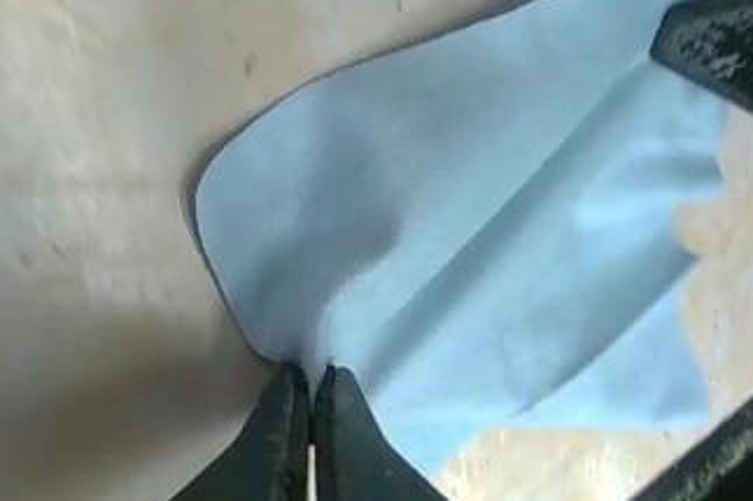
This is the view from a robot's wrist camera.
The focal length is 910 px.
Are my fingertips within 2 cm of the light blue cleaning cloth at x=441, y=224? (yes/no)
no

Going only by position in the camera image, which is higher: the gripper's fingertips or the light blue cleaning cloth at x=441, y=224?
the light blue cleaning cloth at x=441, y=224

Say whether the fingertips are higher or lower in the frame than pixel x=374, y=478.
higher

